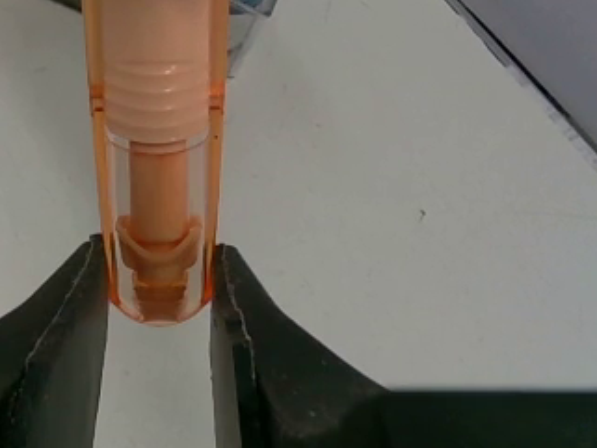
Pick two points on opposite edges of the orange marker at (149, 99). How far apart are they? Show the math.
Physical size ≈ 2.5 cm
Edge pixels: (90, 99), (224, 99)
Apparent size = 224 - 90 = 134 px
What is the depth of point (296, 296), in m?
0.411
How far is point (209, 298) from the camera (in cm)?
14.8
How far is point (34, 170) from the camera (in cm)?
41.5
